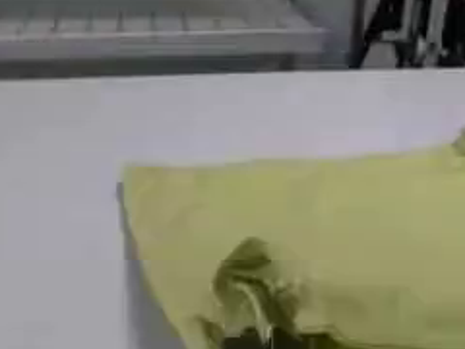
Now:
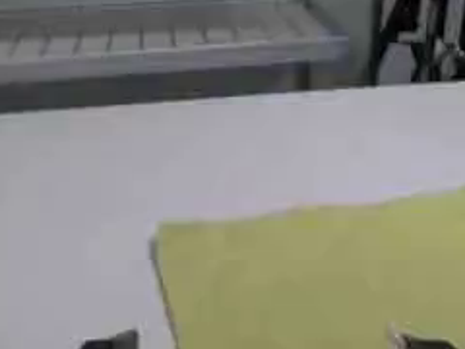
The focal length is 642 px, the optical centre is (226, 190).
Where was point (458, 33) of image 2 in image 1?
[441, 32]
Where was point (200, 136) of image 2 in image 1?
[169, 109]
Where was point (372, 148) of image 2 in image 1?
[345, 125]
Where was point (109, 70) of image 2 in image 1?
[86, 53]
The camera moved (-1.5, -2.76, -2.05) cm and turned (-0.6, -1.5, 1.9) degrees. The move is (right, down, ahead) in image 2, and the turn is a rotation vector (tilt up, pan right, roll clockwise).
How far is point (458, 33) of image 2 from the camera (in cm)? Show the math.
In image 1: (441, 32)
Lens distortion: small
Corrected for the turn = (441, 32) rotated by (0.6, 1.5, -1.9) degrees = (455, 16)
Disparity in y = 16 − 33 = -17 px
Pixels from centre = 16 − 190 = -174 px
Depth = (focal length × move down − pixels from centre × move ahead) ÷ disparity = (642 × (-2.76) − (-174) × (-2.05)) ÷ (-17) = (-1771.92 − 356.7) ÷ (-17) = -2128.62 ÷ (-17) = 125.2 cm
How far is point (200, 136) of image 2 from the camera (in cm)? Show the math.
In image 1: (169, 109)
Lens distortion: small
Corrected for the turn = (169, 109) rotated by (0.6, 1.5, -1.9) degrees = (183, 104)
Disparity in y = 104 − 136 = -32 px
Pixels from centre = 104 − 190 = -86 px
Depth = (focal length × move down − pixels from centre × move ahead) ÷ disparity = (642 × (-2.76) − (-86) × (-2.05)) ÷ (-32) = (-1771.92 − 176.3) ÷ (-32) = -1948.22 ÷ (-32) = 60.9 cm
